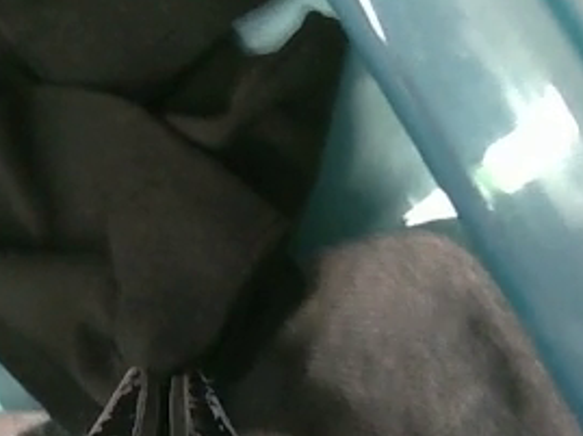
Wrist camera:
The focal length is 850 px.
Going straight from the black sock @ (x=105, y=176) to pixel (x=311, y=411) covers 6.1 cm.
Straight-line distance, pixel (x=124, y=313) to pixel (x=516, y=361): 6.7 cm.
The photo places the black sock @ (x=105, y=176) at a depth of 16.3 cm.
